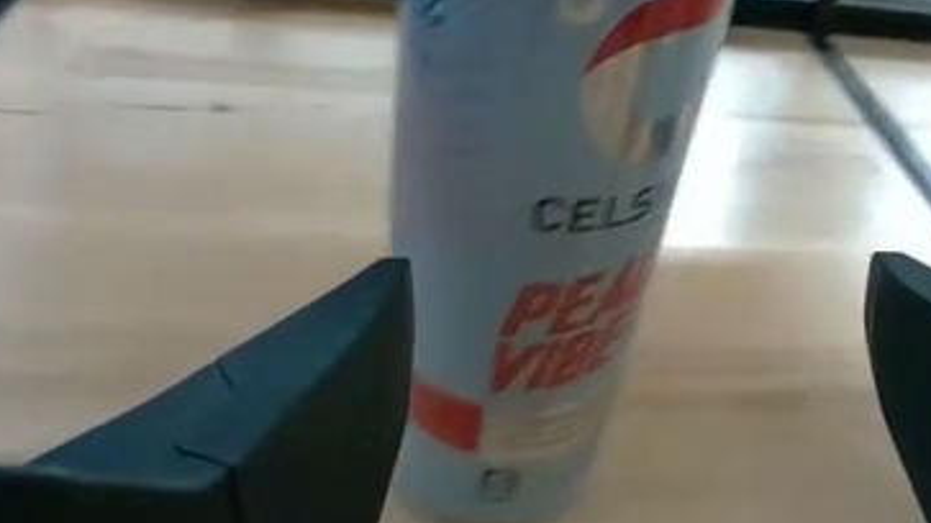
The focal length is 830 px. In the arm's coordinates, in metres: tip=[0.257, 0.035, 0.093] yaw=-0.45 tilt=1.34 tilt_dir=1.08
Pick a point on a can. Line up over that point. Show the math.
Can: pixel (562, 149)
Going straight down, the gripper lands: below the picture
Offset right in the picture ≈ -0.011 m
Offset up in the picture ≈ 0.029 m
Picture right, in the arm's axes = (cos(yaw), sin(yaw)) = (cos(-0.45), sin(-0.45)) = (0.900, -0.435)
Picture up, in the arm's axes = (-sin(yaw), cos(yaw)) = (0.435, 0.900)
Move = offset right · picture right + offset up · picture up = -0.011 · (0.900, -0.435) + 0.029 · (0.435, 0.900) = (0.003, 0.031) m
New position = tip + move = (0.257, 0.035) + (0.003, 0.031) = (0.260, 0.066) m
Length of the move = √(0.003² + 0.031²) = 0.031 m
Lined up before moving (within 0.02 m)? 0.031 ≥ 0.02, so no
